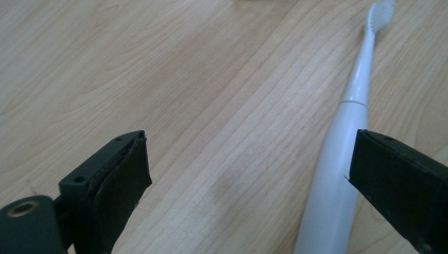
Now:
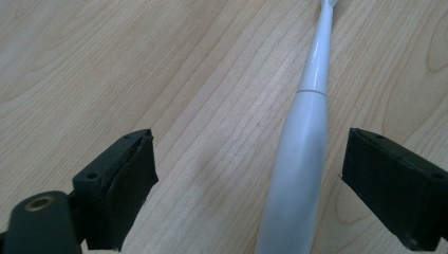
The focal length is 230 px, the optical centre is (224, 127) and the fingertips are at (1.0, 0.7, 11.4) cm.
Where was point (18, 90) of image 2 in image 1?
[94, 85]
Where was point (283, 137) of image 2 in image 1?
[326, 140]
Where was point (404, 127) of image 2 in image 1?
[436, 140]
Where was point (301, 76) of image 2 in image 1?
[344, 90]
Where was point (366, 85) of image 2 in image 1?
[401, 101]
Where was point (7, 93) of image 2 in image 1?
[85, 87]
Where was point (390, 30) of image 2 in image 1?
[425, 56]
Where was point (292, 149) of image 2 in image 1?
[335, 151]
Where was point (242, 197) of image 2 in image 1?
[286, 190]
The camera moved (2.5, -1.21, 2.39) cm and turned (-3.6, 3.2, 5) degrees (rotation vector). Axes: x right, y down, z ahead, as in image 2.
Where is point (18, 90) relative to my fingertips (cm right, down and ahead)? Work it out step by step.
Same point in image 1: (94, 85)
Lens distortion: small
With the camera's turn undone = (94, 85) rotated by (3.6, -3.2, -5) degrees = (71, 81)
Shift in x = 71 − 18 = 53 px
Pixels from centre = 71 − 224 = -153 px
Depth = (focal length × move right − pixels from centre × move ahead) / shift = (230 × 2.5 − (-153) × 2.39) / 53 = (575 − (-365.67)) / 53 = 940.67 / 53 = 17.7 cm
Right of the camera ≈ -16.0 cm
Down from the camera ≈ -2.9 cm
Offset = (right, down, depth) − fingertips = (-16.0, -2.9, 17.7) − (1.0, 0.7, 11.4) = (-17.0, -3.6, 6.3) cm
Between the fingers? no
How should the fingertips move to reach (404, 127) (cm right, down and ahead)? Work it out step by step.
Same point in image 1: (436, 140)
Lens distortion: small
With the camera's turn undone = (436, 140) rotated by (3.6, -3.2, -5) degrees = (413, 108)
Shift in y = 108 − 127 = -19 px
Pixels from centre = 108 − 127 = -19 px
Depth = (focal length × move down − pixels from centre × move ahead) / shift = (230 × (-1.21) − (-19) × 2.39) / (-19) = (-278.3 − (-45.41)) / (-19) = -232.89 / (-19) = 12.3 cm
Right of the camera = (x − centre x) × depth / focal length = (404 − 224) × 12.3 / 230 = 9.6 cm
Down from the camera = (y − centre y) × depth / focal length = (127 − 127) × 12.3 / 230 = 0.0 cm
Offset = (right, down, depth) − fingertips = (9.6, 0.0, 12.3) − (1.0, 0.7, 11.4) = (8.6, -0.7, 0.9) cm
Between the fingers? no
